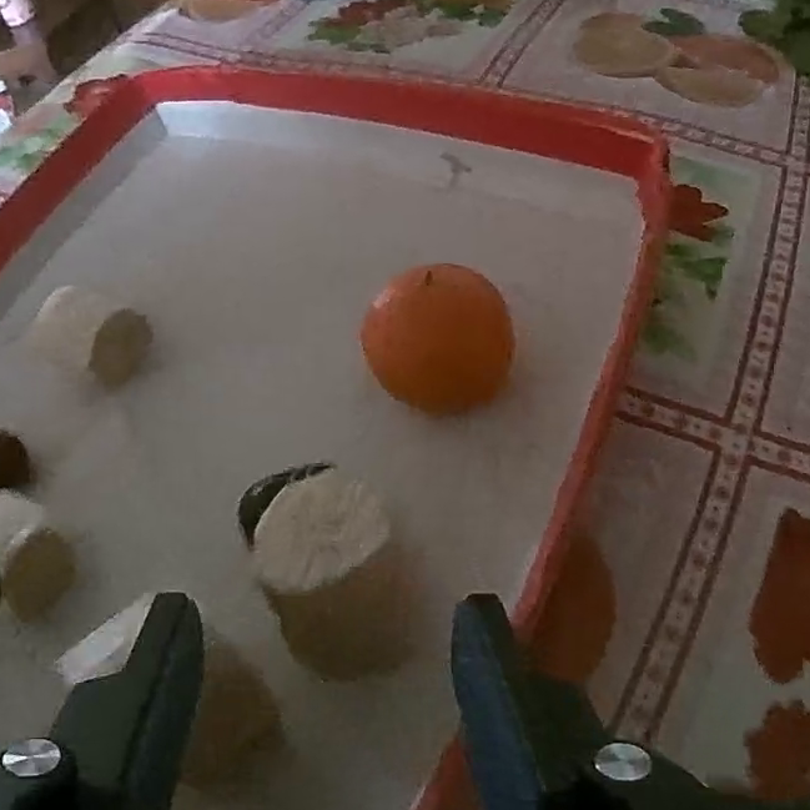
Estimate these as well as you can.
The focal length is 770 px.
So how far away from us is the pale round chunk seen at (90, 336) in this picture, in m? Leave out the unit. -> 0.200
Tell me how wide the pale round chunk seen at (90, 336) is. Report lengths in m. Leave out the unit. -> 0.022
